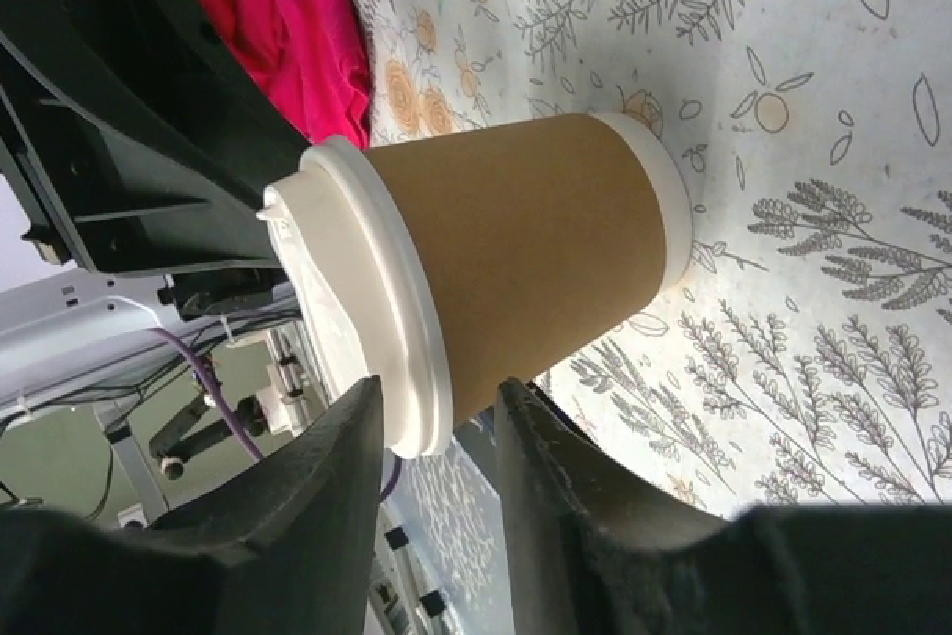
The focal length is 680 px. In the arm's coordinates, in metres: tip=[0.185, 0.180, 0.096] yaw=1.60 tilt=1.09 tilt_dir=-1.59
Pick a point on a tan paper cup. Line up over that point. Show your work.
Tan paper cup: at (479, 245)
Going straight down, the gripper lands at: (751, 248)
Gap right in the picture: about -0.025 m
Gap up in the picture: about 0.012 m
Picture right, in the arm's axes = (cos(yaw), sin(yaw)) = (cos(1.60), sin(1.60)) = (-0.029, 1.000)
Picture up, in the arm's axes = (-sin(yaw), cos(yaw)) = (-1.000, -0.029)
Move = gap right * picture right + gap up * picture up = -0.025 * (-0.029, 1.000) + 0.012 * (-1.000, -0.029) = (-0.011, -0.025) m
Goal = tip + move = (0.185, 0.180) + (-0.011, -0.025) = (0.174, 0.155) m
Distance to move = sqrt((-0.011)^2 + (-0.025)^2) = 0.027 m
Already lined up (within 0.02 m)? 0.027 >= 0.02, so no
